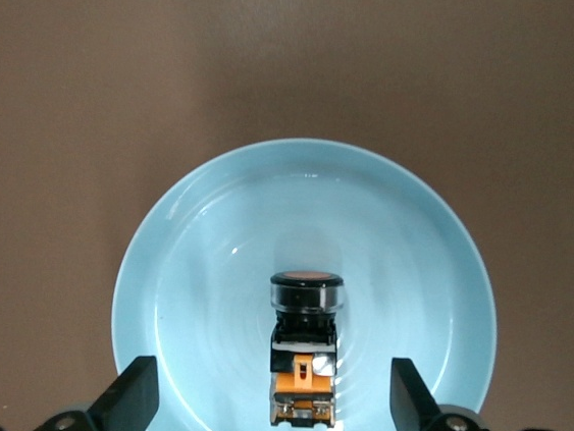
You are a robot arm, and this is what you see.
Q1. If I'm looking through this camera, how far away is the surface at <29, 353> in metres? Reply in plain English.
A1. The camera is separated from the surface at <29, 353> by 0.223 m.

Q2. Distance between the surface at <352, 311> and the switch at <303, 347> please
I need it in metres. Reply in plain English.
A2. The estimated distance from the switch at <303, 347> to the surface at <352, 311> is 0.039 m.

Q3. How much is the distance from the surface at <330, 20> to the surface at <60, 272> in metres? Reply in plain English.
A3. In the real scene, the surface at <330, 20> and the surface at <60, 272> are separated by 0.199 m, point to point.

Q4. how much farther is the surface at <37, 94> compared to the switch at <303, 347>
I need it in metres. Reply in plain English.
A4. The camera's distance to the surface at <37, 94> is greater than its distance to the switch at <303, 347> by 0.050 m.

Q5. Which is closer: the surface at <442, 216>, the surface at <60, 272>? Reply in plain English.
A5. In the comparison between the surface at <442, 216> and the surface at <60, 272>, the closer to the camera is the surface at <442, 216>.

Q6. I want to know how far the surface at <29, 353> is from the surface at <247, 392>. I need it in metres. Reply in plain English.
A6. The direct distance between the surface at <29, 353> and the surface at <247, 392> works out to 0.127 m.

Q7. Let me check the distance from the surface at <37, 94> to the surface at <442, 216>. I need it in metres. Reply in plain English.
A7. The distance of the surface at <37, 94> from the surface at <442, 216> is about 0.223 m.

